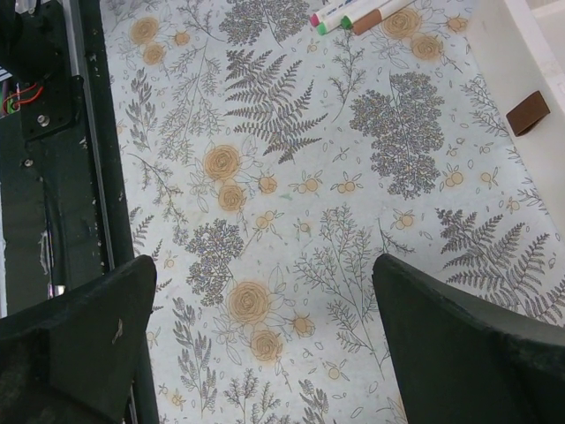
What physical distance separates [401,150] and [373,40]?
0.128m

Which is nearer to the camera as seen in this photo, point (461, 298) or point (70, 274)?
point (461, 298)

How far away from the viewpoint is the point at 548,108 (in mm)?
291

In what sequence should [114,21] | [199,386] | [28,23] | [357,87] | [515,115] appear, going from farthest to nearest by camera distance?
[114,21], [28,23], [357,87], [199,386], [515,115]

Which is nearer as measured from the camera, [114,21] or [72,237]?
[72,237]

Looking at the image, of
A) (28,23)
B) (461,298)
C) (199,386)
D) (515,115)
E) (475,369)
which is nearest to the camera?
(475,369)

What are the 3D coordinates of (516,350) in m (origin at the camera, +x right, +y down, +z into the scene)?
(0.040, 0.023, 0.066)

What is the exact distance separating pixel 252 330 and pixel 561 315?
0.255m

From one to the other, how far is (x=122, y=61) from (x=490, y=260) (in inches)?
17.99

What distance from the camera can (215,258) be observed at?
0.375 metres

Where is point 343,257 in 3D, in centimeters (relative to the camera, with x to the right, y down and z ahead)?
(5.6, 4.2, 35.3)

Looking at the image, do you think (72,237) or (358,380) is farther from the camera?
(72,237)

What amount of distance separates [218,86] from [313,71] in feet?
0.350

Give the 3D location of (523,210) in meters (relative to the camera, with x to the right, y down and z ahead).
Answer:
(0.208, -0.001, 0.337)

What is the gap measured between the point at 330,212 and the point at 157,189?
0.186 m

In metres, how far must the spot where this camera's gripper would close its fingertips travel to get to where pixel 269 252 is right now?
0.219

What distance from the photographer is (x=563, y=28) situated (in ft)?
1.196

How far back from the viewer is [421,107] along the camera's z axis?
377mm

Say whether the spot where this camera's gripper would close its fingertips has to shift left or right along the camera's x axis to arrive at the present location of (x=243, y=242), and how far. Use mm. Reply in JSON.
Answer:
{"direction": "left", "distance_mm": 31}

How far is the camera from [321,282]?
13.81 inches

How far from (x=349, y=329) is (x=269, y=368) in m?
0.079

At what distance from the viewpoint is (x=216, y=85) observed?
0.427m

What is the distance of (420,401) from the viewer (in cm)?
10.6

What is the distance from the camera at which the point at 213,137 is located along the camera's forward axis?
1.346 ft

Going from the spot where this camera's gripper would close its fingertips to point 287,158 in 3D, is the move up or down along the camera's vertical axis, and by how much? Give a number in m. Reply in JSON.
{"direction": "up", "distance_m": 0.074}

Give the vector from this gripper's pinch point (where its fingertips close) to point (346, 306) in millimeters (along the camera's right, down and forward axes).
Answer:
(64, 64, 192)

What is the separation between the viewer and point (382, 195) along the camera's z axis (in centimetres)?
36.2
